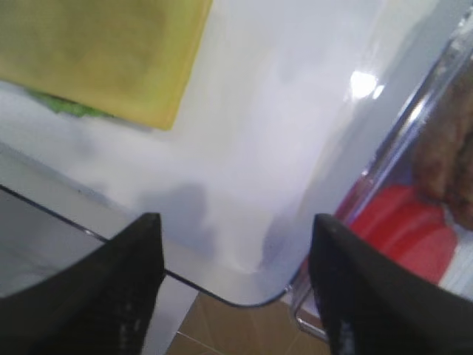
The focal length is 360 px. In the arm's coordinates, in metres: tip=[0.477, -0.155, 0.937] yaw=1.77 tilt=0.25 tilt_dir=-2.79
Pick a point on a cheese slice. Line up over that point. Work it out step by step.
Cheese slice: pixel (117, 57)
Spot straight below the gripper: (243, 185)
Gap right in the image ≈ -0.059 m
Gap up in the image ≈ 0.070 m
Image right, in the arm's axes = (cos(yaw), sin(yaw)) = (cos(1.77), sin(1.77)) = (-0.198, 0.980)
Image up, in the arm's axes = (-sin(yaw), cos(yaw)) = (-0.980, -0.198)
Move = gap right · image right + gap up · image up = -0.059 · (-0.198, 0.980) + 0.070 · (-0.980, -0.198) = (-0.057, -0.072) m
Target = tip + move = (0.477, -0.155) + (-0.057, -0.072) = (0.420, -0.227) m
Length of the move = √((-0.057)² + (-0.072)²) = 0.092 m
Already lined up (within 0.02 m)? 0.092 ≥ 0.02, so no
